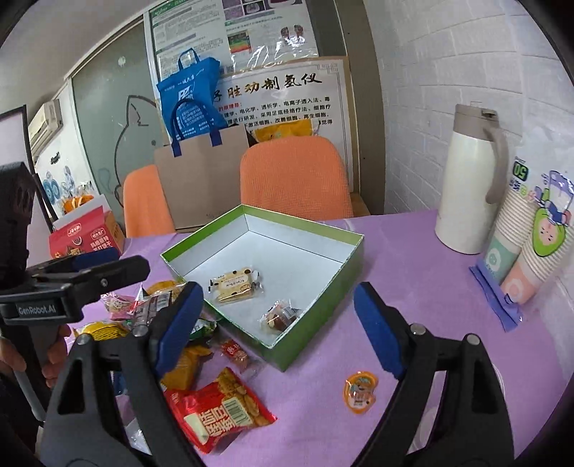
### What's the distance to the spot at (147, 318) from the camera position?
1. 9.3in
2. 19.1in
1. 9.3in

### How far into the scene is the spot at (127, 136), counting from the camera?
1. 9.5in
2. 20.0in
3. 42.0in
4. 88.2in
3. 42.0in

### checking depth order, the spot at (193, 238) or the spot at (155, 63) nearer the camera?
1. the spot at (193, 238)
2. the spot at (155, 63)
1. the spot at (193, 238)

### Range to the spot at (243, 101)?
1. 19.0in
2. 35.7in
2. 35.7in

